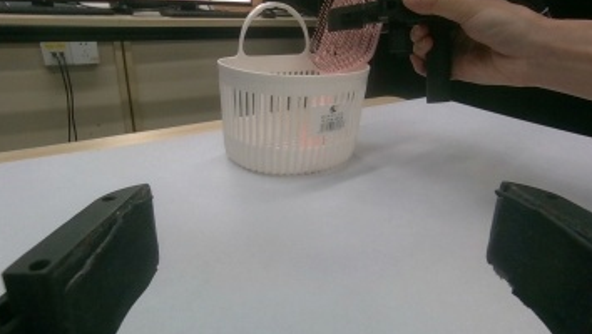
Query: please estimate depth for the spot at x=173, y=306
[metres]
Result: I'd say 0.203 m.
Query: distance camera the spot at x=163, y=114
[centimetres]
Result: About 152.9 cm from the camera.
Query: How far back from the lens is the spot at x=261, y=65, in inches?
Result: It's about 15.9 in away.
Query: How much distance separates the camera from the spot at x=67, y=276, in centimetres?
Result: The depth is 6.0 cm.
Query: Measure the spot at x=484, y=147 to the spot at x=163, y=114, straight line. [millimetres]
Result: Around 1348 mm, point to point.
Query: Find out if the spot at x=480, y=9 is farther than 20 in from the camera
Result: No
